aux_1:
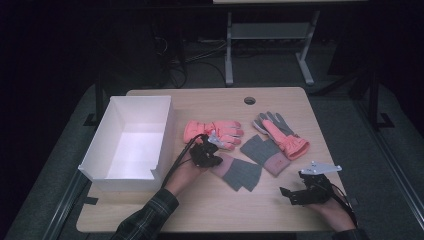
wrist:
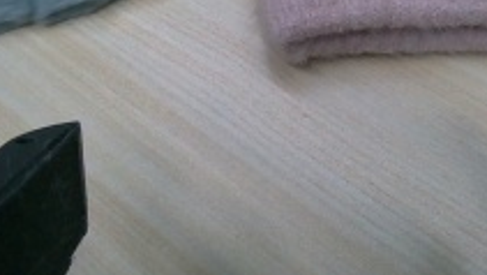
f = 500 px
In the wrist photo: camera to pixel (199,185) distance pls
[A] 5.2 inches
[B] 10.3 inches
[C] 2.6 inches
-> [A] 5.2 inches
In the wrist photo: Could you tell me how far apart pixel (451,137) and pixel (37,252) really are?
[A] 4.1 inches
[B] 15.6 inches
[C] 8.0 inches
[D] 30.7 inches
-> [A] 4.1 inches
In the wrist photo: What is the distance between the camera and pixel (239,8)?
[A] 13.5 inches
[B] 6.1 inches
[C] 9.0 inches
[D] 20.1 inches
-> [B] 6.1 inches
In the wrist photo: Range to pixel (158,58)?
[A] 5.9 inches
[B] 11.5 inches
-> [A] 5.9 inches
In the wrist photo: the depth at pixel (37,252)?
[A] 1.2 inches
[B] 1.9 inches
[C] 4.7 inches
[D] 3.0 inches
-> [D] 3.0 inches
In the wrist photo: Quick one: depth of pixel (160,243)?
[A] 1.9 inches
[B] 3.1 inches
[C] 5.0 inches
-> [C] 5.0 inches
